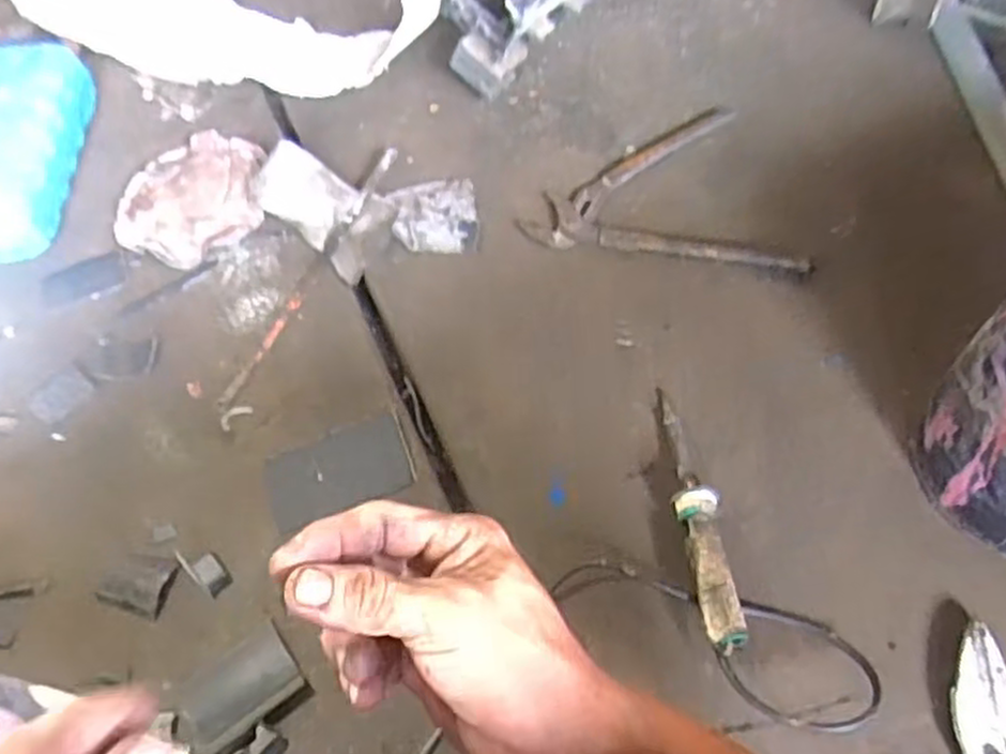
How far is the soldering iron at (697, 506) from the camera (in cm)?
60.3
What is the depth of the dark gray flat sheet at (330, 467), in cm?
65.9
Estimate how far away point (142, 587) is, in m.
0.624
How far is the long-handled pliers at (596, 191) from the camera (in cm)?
76.6
